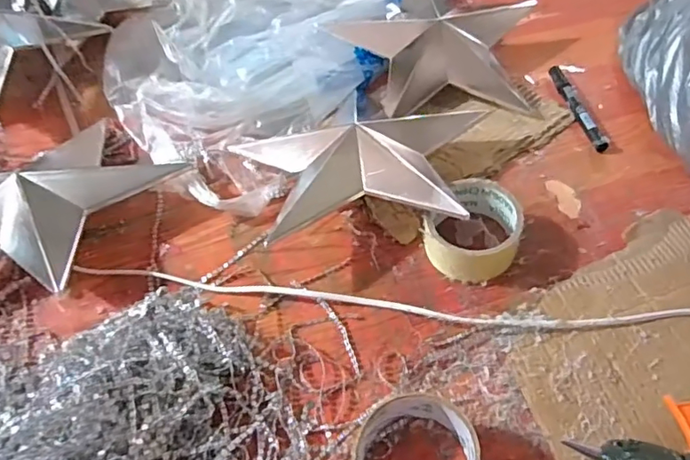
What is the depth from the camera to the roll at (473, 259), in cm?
47.5
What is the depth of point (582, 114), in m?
0.581
